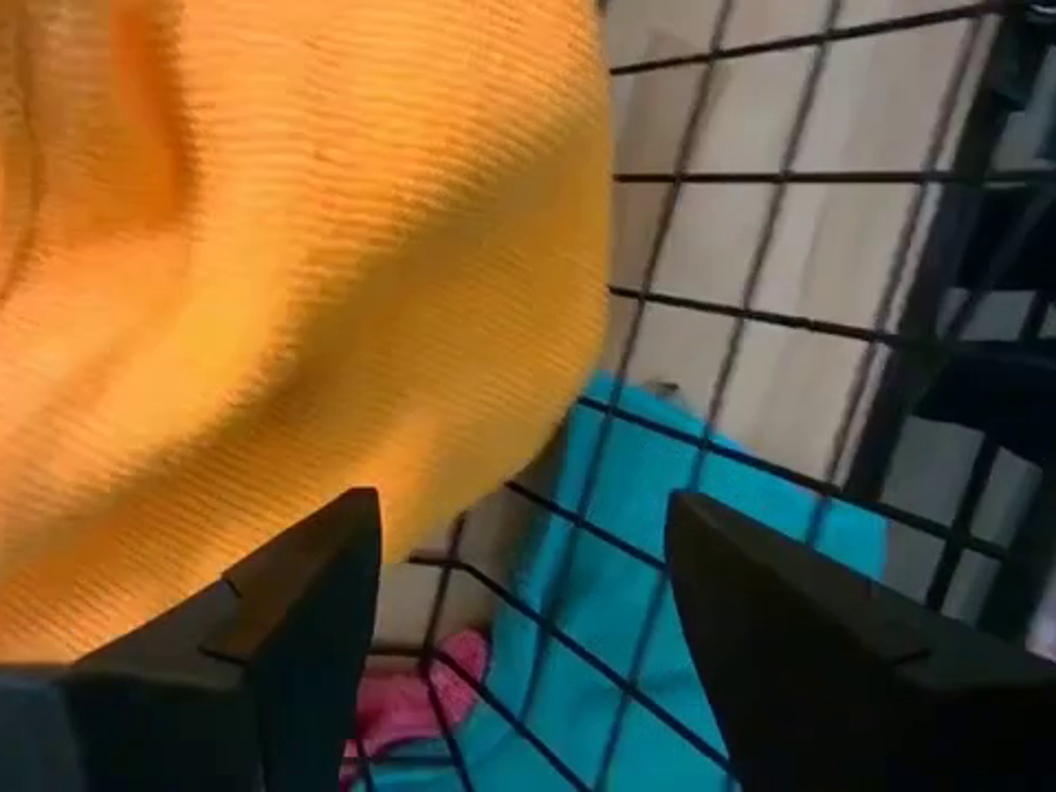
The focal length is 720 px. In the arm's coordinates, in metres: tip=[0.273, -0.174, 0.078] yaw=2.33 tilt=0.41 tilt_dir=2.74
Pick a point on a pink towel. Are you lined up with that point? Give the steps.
Pink towel: pixel (397, 716)
Where the gripper would land: (376, 413)
Error right in the image: about 0.002 m
Error up in the image: about -0.091 m
Image right, in the arm's axes = (cos(yaw), sin(yaw)) = (cos(2.33), sin(2.33)) = (-0.688, 0.725)
Image up, in the arm's axes = (-sin(yaw), cos(yaw)) = (-0.725, -0.688)
Move = error right * image right + error up * image up = 0.002 * (-0.688, 0.725) + (-0.091) * (-0.725, -0.688) = (0.065, 0.064) m
Target = tip + move = (0.273, -0.174) + (0.065, 0.064) = (0.338, -0.110) m
Distance to move = sqrt(0.065^2 + 0.064^2) = 0.091 m
Lined up (within 0.02 m)? 0.091 >= 0.02, so no
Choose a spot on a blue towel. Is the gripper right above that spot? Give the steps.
Blue towel: pixel (597, 601)
Where the gripper would land: (376, 413)
Error right in the image: about 0.073 m
Error up in the image: about -0.070 m
Image right, in the arm's axes = (cos(yaw), sin(yaw)) = (cos(2.33), sin(2.33)) = (-0.688, 0.725)
Image up, in the arm's axes = (-sin(yaw), cos(yaw)) = (-0.725, -0.688)
Move = error right * image right + error up * image up = 0.073 * (-0.688, 0.725) + (-0.070) * (-0.725, -0.688) = (0.001, 0.101) m
Target = tip + move = (0.273, -0.174) + (0.001, 0.101) = (0.274, -0.073) m
Distance to move = sqrt(0.001^2 + 0.101^2) = 0.101 m
Lined up (within 0.02 m)? 0.101 >= 0.02, so no
